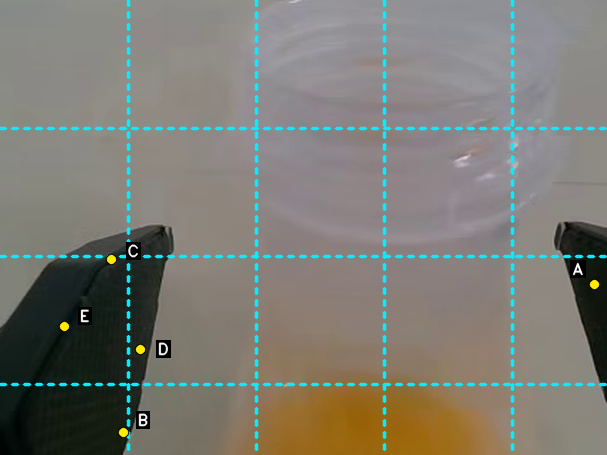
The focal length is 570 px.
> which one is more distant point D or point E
point D
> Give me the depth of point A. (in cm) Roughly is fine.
9
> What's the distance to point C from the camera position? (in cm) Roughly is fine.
8
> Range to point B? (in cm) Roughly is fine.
8
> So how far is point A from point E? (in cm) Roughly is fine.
8
